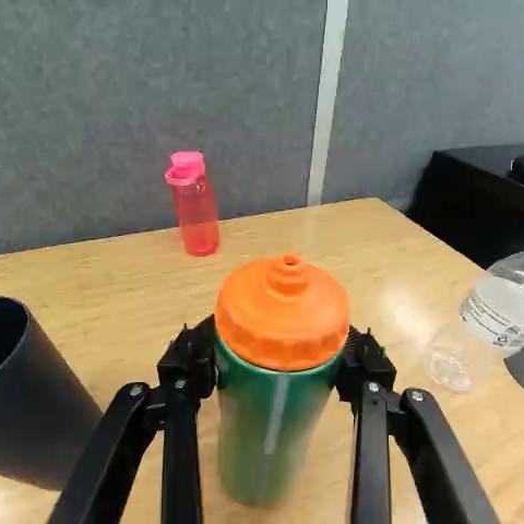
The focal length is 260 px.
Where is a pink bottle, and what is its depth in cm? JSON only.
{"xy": [197, 217], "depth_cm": 42.4}
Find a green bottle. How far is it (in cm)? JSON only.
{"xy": [263, 420], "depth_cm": 13.7}
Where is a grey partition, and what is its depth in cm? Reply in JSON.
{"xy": [134, 121], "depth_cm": 44.7}
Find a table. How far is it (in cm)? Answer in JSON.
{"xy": [118, 294], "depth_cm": 41.1}
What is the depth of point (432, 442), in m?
0.099
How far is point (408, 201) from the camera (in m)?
0.798
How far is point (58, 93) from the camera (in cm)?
39.2
